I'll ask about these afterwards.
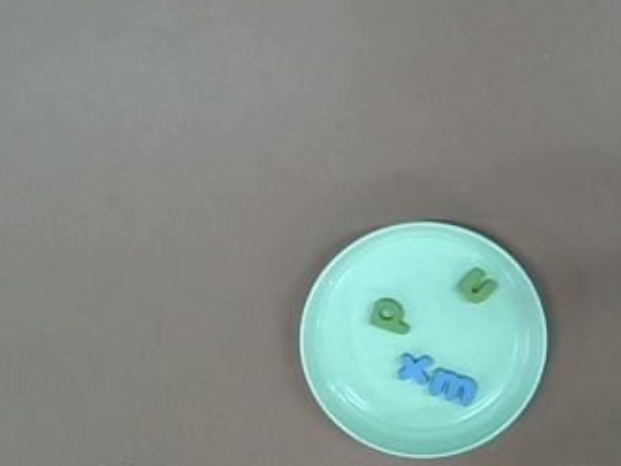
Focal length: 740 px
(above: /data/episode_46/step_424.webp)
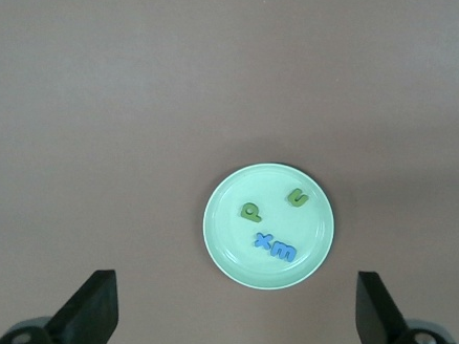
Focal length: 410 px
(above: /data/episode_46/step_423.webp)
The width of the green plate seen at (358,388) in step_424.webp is 8 inches.
